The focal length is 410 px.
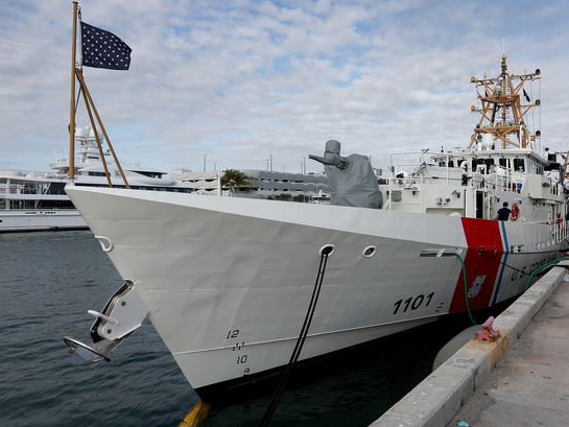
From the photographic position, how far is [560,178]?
647 inches

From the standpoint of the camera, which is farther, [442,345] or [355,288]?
[442,345]

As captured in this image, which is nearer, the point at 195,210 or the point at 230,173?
the point at 195,210

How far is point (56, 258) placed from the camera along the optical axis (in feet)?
84.5

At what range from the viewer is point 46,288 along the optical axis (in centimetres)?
1713

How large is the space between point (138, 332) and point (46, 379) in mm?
2938

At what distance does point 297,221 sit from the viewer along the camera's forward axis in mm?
5269

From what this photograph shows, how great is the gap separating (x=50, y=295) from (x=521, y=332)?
620 inches

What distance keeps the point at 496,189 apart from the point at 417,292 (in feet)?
13.1

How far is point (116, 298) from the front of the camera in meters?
5.13

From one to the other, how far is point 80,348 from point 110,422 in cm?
221

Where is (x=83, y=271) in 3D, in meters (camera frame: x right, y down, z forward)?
(-9.72, 2.84, 21.08)

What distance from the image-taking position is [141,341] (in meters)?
10.3

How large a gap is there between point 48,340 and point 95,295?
17.1 feet

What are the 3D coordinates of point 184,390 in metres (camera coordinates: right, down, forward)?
(-1.69, 3.05, 7.26)

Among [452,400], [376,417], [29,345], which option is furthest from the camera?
[29,345]

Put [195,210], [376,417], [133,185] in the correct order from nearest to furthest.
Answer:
[195,210] → [376,417] → [133,185]

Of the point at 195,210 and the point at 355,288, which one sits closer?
the point at 195,210

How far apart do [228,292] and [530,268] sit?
946 centimetres

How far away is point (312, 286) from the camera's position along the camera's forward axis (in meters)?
5.86

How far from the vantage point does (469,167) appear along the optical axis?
37.1ft

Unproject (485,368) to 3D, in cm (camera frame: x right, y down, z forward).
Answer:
(211, 162, 408)

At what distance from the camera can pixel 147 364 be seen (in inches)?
343
